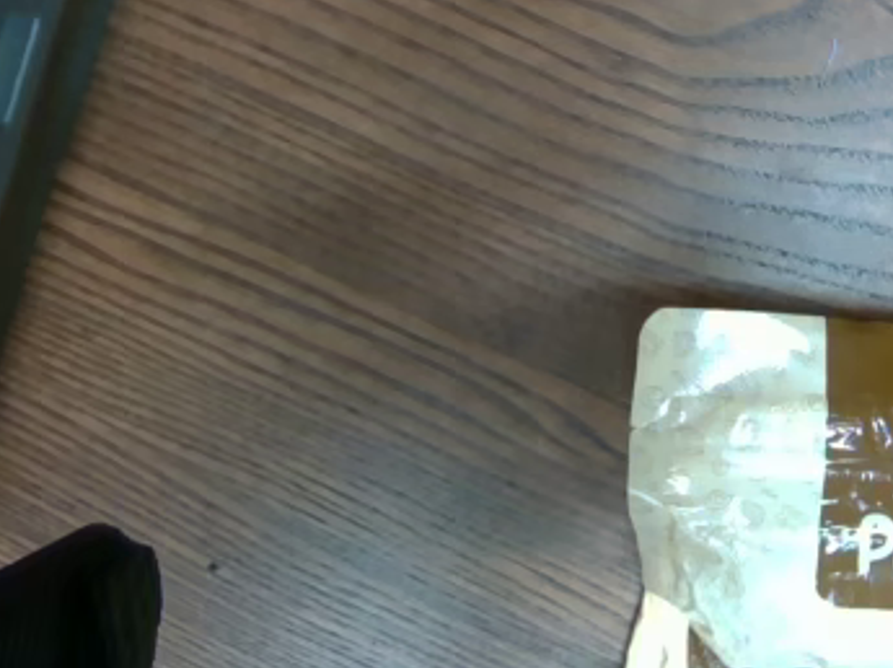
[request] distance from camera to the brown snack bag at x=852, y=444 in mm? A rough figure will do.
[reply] 188 mm
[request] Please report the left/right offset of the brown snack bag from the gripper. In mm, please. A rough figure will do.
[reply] right by 71 mm
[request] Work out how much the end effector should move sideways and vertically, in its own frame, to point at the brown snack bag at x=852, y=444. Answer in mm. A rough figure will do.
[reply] right by 71 mm, down by 44 mm
